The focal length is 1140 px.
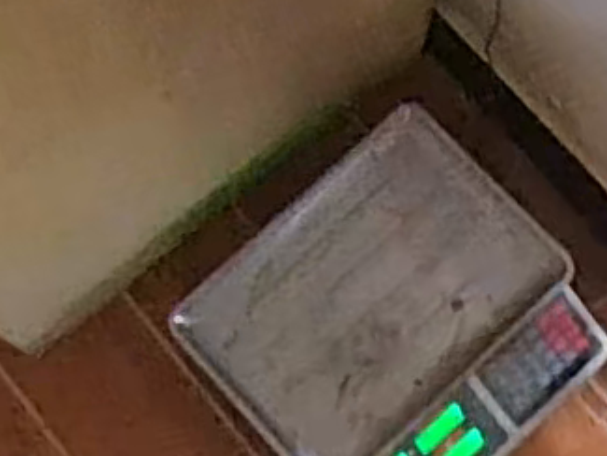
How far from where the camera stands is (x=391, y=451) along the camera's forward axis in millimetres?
1118

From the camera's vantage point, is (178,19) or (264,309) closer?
(178,19)

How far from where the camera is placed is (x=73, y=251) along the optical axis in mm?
1037

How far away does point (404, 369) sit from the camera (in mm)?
1118

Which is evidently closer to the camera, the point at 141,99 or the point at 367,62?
the point at 141,99

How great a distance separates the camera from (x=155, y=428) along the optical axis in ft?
3.936

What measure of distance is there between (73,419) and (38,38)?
0.607 metres

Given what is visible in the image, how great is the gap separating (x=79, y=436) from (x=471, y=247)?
0.445 meters

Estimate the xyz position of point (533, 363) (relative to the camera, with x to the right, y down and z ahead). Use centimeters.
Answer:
(23.2, 13.7, 115.9)

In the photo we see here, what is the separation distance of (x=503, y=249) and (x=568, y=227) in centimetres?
15.7

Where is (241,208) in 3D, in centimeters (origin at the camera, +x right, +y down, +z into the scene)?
(-6.7, -2.1, 123.8)

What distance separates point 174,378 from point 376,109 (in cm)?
36.5

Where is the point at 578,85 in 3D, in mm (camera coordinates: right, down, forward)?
(253, -131, 1047)

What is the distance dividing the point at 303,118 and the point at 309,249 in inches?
5.94

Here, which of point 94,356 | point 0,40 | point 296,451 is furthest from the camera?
point 94,356

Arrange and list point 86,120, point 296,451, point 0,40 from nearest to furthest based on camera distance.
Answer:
point 0,40, point 86,120, point 296,451

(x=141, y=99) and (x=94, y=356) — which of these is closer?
(x=141, y=99)

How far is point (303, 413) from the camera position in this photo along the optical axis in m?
1.083

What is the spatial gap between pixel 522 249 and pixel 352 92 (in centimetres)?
24.7

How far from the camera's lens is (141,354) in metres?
1.205

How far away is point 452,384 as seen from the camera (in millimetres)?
1126

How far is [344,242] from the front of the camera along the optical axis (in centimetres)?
112.4

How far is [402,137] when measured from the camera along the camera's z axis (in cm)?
114.1
